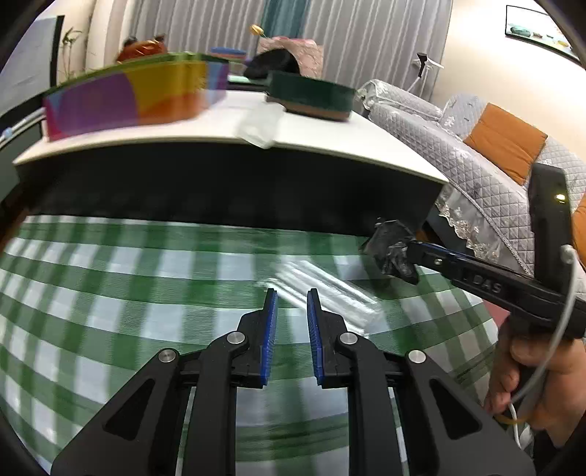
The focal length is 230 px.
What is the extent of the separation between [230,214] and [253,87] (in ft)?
1.442

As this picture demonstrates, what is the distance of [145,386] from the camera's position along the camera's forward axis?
0.049 m

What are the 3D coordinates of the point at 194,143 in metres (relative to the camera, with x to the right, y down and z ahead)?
(-0.083, -0.080, 0.165)

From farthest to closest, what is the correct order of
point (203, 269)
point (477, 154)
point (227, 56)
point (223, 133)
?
1. point (477, 154)
2. point (227, 56)
3. point (203, 269)
4. point (223, 133)

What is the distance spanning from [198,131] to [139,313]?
0.531ft

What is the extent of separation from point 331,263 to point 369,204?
7.6 cm

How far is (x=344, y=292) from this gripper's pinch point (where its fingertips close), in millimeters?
88

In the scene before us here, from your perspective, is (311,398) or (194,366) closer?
(194,366)

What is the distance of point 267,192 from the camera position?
207mm

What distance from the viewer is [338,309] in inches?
7.35

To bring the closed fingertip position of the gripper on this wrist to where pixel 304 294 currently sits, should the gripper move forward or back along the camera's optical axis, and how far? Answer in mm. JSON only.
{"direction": "forward", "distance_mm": 62}

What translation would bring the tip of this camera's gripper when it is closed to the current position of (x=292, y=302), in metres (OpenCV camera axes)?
(0.000, 0.019, 0.055)

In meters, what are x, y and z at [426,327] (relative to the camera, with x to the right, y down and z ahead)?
(0.132, 0.088, 0.183)

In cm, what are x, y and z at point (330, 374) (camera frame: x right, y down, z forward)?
(1.3, 4.5, 6.5)

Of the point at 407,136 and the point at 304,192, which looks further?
the point at 407,136

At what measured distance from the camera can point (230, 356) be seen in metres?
0.068

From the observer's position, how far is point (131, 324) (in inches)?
5.27

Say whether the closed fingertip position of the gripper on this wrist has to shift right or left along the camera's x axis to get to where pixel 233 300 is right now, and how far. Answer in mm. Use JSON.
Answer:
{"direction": "left", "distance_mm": 49}

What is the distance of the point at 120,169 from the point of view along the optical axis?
0.165m

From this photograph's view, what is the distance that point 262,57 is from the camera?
1.530ft

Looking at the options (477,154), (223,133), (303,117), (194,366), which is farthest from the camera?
(477,154)

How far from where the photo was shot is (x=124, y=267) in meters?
0.170

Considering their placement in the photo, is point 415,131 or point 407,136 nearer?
point 415,131

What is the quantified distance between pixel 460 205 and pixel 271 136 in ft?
2.670

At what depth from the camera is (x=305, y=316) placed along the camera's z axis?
0.581 ft

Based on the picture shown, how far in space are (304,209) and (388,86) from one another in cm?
162.7

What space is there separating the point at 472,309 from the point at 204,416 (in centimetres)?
30.0
